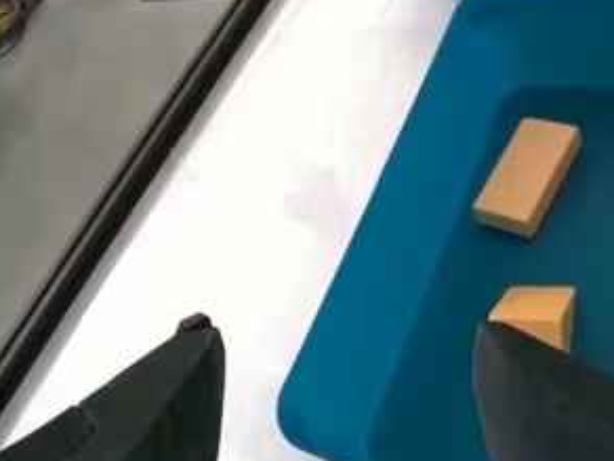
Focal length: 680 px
* **farther of the surface at (526, 295) and the surface at (442, 13):** The surface at (442, 13)
* **farther of the surface at (364, 123) and the surface at (560, 17):** The surface at (364, 123)
* **farther of the surface at (221, 51) and the surface at (396, 384):** The surface at (221, 51)
* **depth of the surface at (572, 230):** 33.9cm
* **3D dist the surface at (221, 51) to the surface at (560, 17):** 27.2cm
* **straight-line distance the surface at (572, 230) to the surface at (526, 295):** 5.5cm
